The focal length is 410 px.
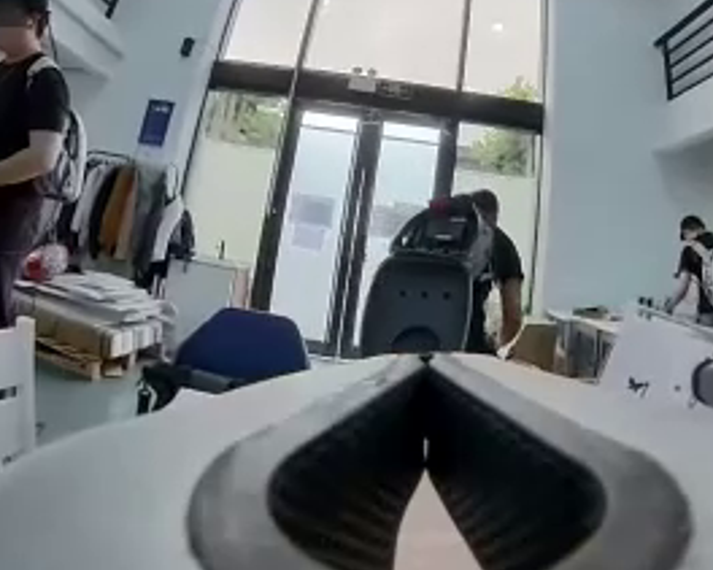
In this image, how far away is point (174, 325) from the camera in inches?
135.35

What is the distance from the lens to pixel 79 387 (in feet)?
8.171

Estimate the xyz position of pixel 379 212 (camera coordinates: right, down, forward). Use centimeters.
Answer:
(21.1, -69.0, 389.3)

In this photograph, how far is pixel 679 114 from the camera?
9.450 feet

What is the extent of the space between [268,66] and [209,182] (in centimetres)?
133.3

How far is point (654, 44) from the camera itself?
315.8 cm

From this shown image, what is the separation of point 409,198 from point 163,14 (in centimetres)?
327.0

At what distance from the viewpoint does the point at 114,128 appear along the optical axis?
3.674 m

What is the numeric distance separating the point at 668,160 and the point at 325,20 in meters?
3.996

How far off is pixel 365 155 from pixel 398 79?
2.843 ft

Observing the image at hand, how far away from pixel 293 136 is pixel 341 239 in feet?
3.720

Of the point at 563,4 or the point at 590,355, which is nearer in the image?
the point at 590,355

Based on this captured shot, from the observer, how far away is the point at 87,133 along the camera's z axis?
3.697m

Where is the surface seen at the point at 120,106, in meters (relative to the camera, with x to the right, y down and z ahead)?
(-2.452, -1.633, 3.661)

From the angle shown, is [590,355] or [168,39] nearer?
[590,355]

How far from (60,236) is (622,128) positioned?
533.8 centimetres

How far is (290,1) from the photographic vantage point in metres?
3.778

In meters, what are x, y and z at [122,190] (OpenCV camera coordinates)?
(-2.034, -0.709, 3.327)

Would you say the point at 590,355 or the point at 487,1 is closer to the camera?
the point at 590,355

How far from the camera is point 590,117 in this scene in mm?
3359

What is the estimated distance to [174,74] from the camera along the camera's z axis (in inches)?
142.06
